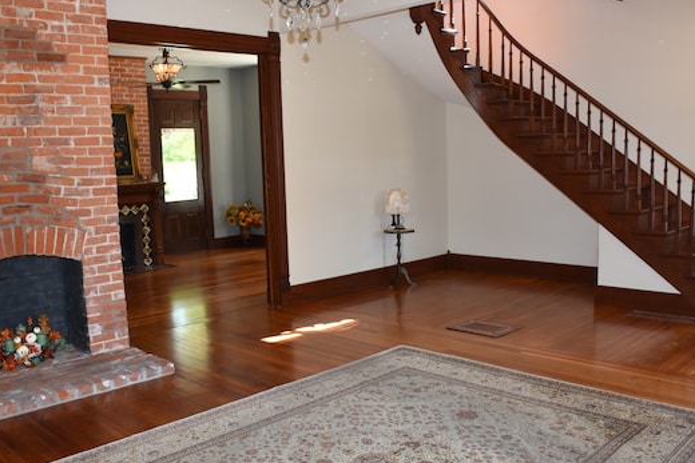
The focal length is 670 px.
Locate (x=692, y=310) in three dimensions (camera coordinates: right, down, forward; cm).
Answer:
(310, 71, 608)

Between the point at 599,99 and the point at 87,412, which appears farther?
the point at 599,99

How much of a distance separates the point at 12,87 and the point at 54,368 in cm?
201

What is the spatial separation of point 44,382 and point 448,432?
2.74 m

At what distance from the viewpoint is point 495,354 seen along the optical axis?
5.14 m

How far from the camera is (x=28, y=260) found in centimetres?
516

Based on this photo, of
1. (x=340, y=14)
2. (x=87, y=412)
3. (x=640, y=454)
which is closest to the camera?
(x=640, y=454)

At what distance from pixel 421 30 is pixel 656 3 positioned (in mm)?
2460

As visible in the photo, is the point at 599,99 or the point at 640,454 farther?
the point at 599,99

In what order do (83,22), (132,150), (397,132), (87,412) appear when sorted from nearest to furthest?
(87,412)
(83,22)
(397,132)
(132,150)

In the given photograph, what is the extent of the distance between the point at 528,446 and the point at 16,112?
3.96 metres

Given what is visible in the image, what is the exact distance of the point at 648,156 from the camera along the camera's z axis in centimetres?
710

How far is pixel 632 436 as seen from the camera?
142 inches

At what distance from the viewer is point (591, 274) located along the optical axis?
25.7ft

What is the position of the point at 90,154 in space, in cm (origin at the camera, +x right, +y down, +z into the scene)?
(-193, -58, 503)

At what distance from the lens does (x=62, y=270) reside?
17.5ft

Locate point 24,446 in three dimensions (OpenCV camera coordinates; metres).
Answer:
(-1.81, 1.20, 3.72)

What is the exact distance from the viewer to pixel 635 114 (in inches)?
288

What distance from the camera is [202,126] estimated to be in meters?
11.2

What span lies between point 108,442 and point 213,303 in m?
3.50

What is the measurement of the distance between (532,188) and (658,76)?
74.2 inches

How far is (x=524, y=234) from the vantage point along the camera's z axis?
8.42m

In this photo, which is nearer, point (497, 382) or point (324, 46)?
point (497, 382)
